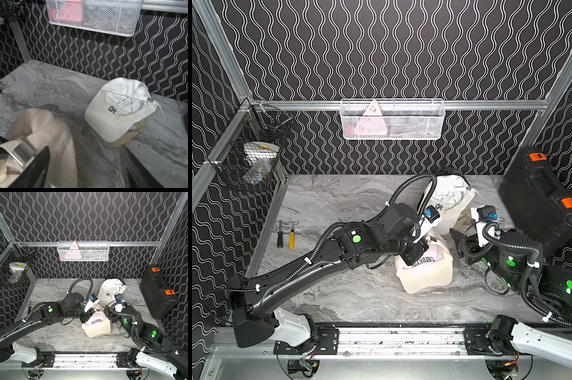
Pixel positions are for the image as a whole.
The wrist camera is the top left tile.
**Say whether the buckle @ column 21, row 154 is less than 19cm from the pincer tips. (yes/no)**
Yes

